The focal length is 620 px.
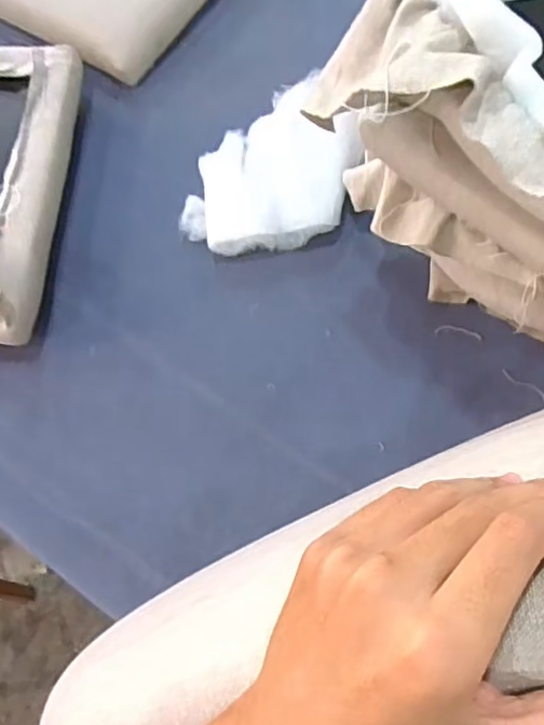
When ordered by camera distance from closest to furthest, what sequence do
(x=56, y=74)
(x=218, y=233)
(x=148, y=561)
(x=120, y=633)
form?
(x=120, y=633), (x=148, y=561), (x=218, y=233), (x=56, y=74)

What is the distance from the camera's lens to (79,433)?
810mm

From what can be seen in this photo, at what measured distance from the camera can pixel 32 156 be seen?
928mm

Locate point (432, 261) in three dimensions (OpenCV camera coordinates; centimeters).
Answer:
(21.9, -13.0, 84.4)

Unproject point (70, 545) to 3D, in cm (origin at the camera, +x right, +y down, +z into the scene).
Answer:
(-23.2, 22.1, 74.9)

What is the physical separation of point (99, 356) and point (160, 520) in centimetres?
24.5

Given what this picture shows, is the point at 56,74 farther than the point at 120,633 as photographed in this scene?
Yes

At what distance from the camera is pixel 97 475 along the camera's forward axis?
2.545 ft

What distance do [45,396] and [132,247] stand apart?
0.238 m

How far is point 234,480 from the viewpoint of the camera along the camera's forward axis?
75.8cm

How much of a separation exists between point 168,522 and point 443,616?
624 mm

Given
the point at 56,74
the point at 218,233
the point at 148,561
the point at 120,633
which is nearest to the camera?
the point at 120,633

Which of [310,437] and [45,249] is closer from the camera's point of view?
[310,437]

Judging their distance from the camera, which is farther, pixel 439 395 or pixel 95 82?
pixel 95 82

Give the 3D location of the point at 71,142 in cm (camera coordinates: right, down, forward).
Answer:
(-26.9, -29.4, 99.7)

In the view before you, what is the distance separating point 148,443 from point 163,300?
21.7 cm

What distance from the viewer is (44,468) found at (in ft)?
2.581

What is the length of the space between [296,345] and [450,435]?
233 millimetres

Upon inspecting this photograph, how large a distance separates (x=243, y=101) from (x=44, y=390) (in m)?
0.534

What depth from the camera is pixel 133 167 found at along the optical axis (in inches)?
38.71

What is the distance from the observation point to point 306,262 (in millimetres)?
886

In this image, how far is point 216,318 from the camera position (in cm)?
87.8

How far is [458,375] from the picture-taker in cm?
77.6
